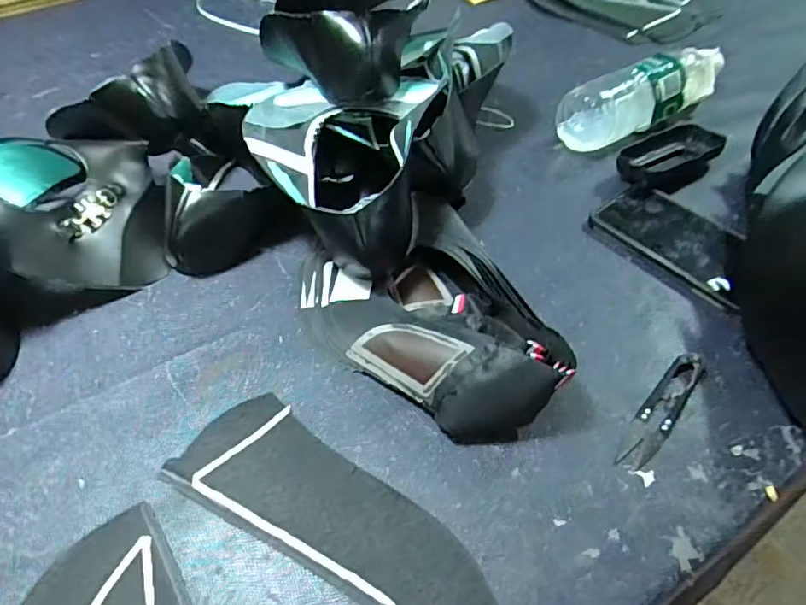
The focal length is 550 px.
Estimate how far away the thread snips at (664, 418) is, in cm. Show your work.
Opposite edges: (694, 353), (627, 470)
Real size ≈ 8.9 cm
Size in pixels = √((694 - 627)² + (470 - 353)²) = 135 px
Depth = focal length × real size / size in pixels = 550 × 8.9 / 135 = 36.3 cm
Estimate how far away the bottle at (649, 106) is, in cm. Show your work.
Opposite edges: (555, 130), (724, 63)
Real size ≈ 19.4 cm
Size in pixels = √((724 - 555)² + (130 - 63)²) = 182 px
Depth = focal length × real size / size in pixels = 550 × 19.4 / 182 = 58.6 cm
